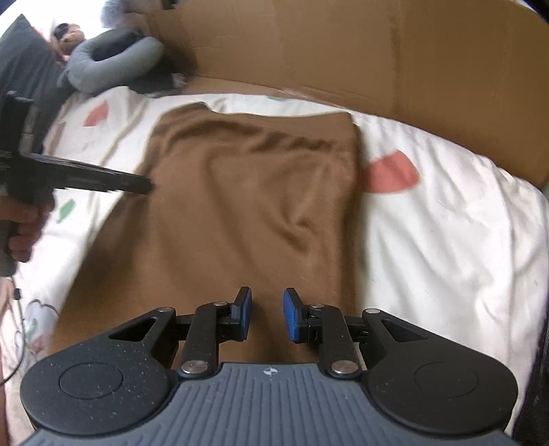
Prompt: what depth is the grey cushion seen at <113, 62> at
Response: about 41.7 centimetres

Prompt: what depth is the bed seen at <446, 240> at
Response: about 17.0 centimetres

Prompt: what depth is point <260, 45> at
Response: about 36.1 centimetres

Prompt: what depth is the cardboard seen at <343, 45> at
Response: about 26.0 centimetres

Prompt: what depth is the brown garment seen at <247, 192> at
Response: about 22.5 centimetres

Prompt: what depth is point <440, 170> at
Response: about 20.8 centimetres

